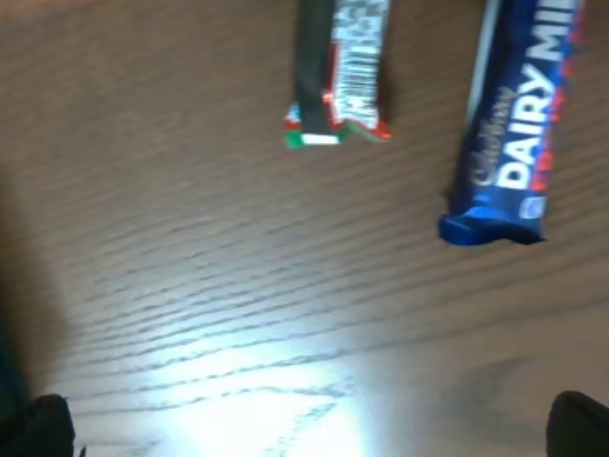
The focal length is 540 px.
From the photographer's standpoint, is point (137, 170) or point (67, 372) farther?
point (67, 372)

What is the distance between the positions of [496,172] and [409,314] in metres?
0.068

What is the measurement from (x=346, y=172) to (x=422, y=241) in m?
0.040

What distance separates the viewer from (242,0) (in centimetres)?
19.8

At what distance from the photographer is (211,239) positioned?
219mm

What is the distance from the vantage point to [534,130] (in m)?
0.176

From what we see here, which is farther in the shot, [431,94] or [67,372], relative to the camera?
[67,372]

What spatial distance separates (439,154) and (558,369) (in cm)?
10.0

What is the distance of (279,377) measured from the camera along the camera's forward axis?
229 mm

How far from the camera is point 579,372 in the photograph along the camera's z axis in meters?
0.216

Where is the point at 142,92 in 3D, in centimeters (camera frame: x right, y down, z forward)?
(-6.2, -5.2, 20.8)

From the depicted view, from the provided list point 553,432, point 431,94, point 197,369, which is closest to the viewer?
point 553,432

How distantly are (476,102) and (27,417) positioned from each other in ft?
0.552

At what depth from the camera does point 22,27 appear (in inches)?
8.16

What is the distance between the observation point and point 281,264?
218mm

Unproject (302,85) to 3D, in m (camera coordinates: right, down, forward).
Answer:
(-0.001, -0.047, 0.180)

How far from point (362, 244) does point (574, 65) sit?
0.099 meters

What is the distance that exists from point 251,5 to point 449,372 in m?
0.163

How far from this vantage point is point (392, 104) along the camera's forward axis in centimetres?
20.1

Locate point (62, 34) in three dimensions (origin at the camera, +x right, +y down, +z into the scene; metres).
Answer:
(-0.092, -0.074, 0.206)

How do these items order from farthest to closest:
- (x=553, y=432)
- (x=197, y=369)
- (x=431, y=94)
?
1. (x=197, y=369)
2. (x=431, y=94)
3. (x=553, y=432)

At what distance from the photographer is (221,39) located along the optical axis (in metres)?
0.201

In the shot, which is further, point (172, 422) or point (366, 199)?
point (172, 422)
